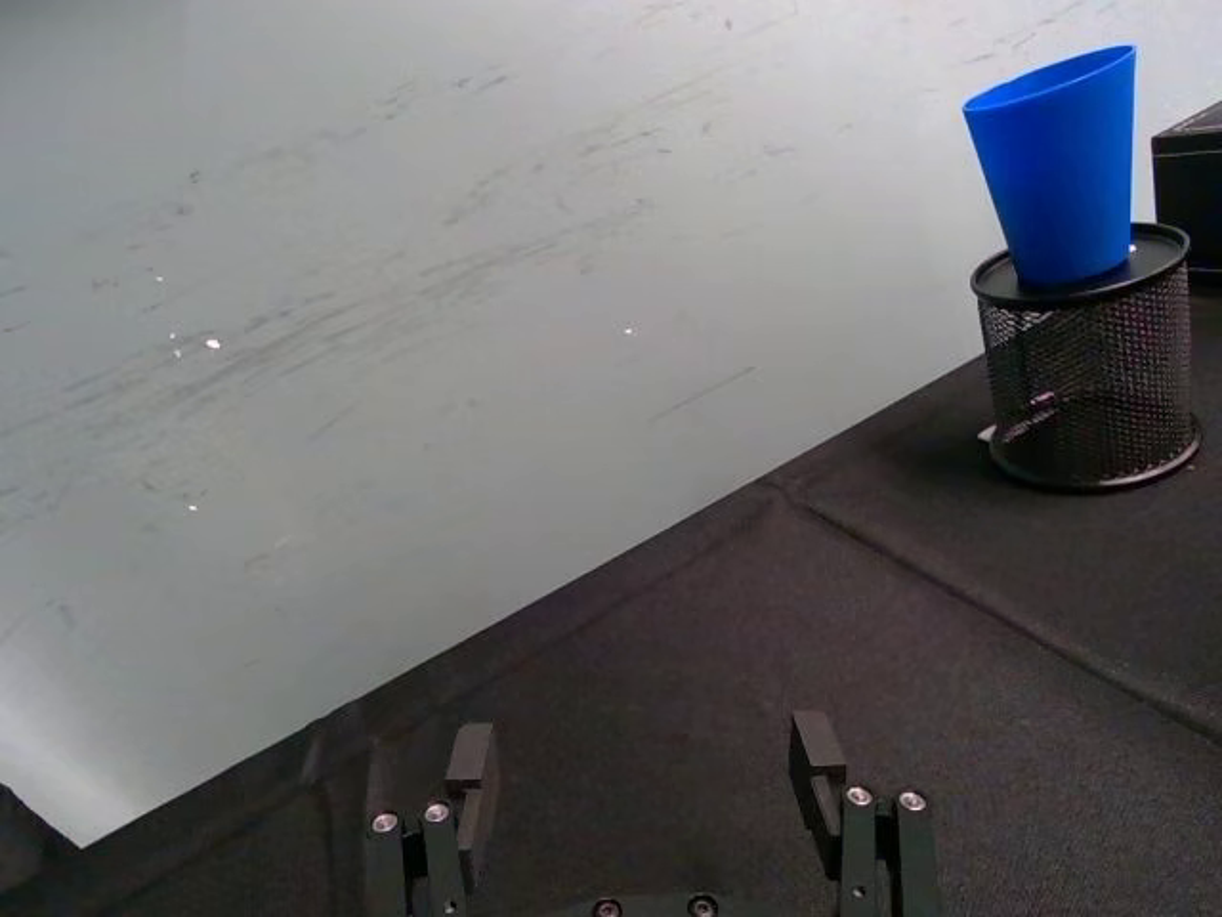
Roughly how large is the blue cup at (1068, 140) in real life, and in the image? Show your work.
True size ≈ 9.5 cm
Edge pixels: (1044, 67), (1111, 268)
Size in pixels = √((1111 - 1044)² + (268 - 67)²) = 212 px
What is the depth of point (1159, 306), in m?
0.306
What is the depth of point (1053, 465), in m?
0.352
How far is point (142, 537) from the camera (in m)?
0.623
